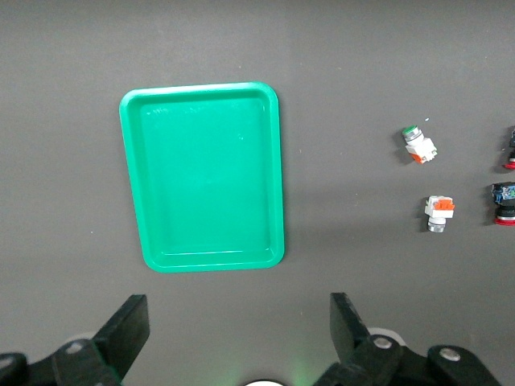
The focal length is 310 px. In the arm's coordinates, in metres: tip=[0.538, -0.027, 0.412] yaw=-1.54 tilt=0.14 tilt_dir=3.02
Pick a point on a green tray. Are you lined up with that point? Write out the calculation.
Green tray: at (203, 144)
Spot straight below the gripper: (258, 180)
Offset right in the image ~ -0.097 m
Offset up in the image ~ 0.067 m
Image right, in the arm's axes = (cos(yaw), sin(yaw)) = (cos(-1.54), sin(-1.54)) = (0.031, -1.000)
Image up, in the arm's axes = (-sin(yaw), cos(yaw)) = (1.000, 0.031)
Move = offset right * image right + offset up * image up = -0.097 * (0.031, -1.000) + 0.067 * (1.000, 0.031) = (0.064, 0.099) m
New position = tip + move = (0.538, -0.027) + (0.064, 0.099) = (0.602, 0.072) m
Distance to move = sqrt(0.064**2 + 0.099**2) = 0.118 m
Lined up (within 0.02 m)? 0.118 >= 0.02, so no
